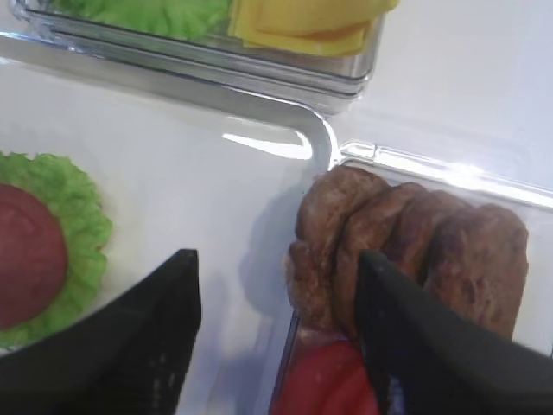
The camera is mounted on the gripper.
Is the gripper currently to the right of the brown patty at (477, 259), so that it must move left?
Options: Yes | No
No
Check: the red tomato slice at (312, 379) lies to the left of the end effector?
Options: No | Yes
No
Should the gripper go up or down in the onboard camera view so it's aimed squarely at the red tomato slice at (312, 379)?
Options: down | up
down
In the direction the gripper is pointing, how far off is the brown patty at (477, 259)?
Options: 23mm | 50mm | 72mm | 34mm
72mm
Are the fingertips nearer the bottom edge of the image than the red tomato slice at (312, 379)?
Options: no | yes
no
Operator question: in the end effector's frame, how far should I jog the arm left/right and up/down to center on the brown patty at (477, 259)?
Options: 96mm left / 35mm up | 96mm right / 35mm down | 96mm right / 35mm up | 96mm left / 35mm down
96mm right / 35mm down
